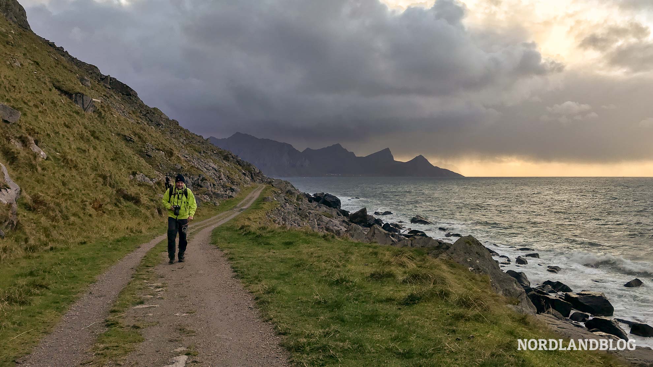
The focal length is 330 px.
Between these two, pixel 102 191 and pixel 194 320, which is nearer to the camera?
pixel 194 320

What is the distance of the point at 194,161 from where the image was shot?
63844 millimetres

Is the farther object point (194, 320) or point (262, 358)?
point (194, 320)

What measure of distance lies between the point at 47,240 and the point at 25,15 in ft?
298

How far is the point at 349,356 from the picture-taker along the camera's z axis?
249 inches

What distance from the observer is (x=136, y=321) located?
7.74 meters

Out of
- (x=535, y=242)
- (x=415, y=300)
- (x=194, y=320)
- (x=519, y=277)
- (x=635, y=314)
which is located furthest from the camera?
(x=535, y=242)

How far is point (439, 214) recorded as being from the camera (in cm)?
7706

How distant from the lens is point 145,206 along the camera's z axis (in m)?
27.8

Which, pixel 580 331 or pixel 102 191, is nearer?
pixel 580 331

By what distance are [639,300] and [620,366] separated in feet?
80.2

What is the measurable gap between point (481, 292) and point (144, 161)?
42.8 meters

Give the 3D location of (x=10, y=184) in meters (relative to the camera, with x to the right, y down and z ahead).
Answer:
(-15.45, 0.07, 16.30)

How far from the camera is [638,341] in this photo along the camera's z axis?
58.9 feet

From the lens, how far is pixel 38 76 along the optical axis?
39.5m

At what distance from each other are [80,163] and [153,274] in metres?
19.7

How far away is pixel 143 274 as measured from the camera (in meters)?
12.1

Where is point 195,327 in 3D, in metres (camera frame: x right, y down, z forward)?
(-2.98, 3.26, 7.55)

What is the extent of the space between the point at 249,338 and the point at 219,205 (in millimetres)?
38764

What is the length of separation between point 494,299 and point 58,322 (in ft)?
42.3

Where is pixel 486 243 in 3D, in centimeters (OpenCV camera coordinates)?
(2255, 841, 4681)

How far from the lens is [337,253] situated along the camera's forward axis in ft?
56.1

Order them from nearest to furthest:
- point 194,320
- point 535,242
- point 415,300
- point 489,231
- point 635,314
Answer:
1. point 194,320
2. point 415,300
3. point 635,314
4. point 535,242
5. point 489,231
